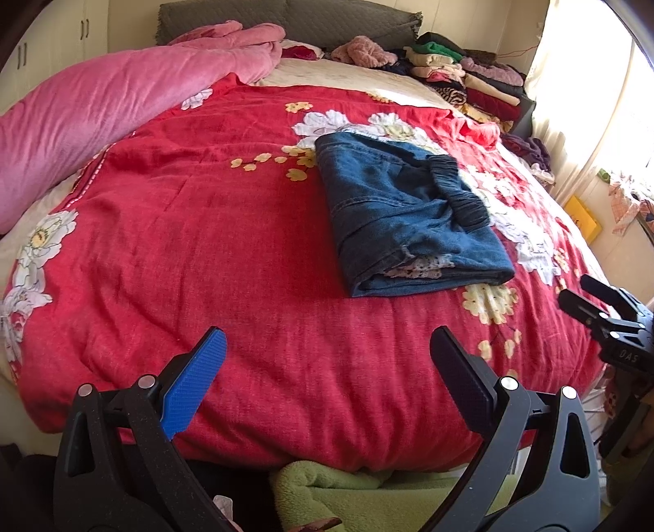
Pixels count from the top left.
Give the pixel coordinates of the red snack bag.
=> I can't find the red snack bag in this picture.
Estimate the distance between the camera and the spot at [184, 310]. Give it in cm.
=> About 15.3 centimeters.
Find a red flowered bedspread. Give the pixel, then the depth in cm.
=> [204, 229], 19.9 centimeters
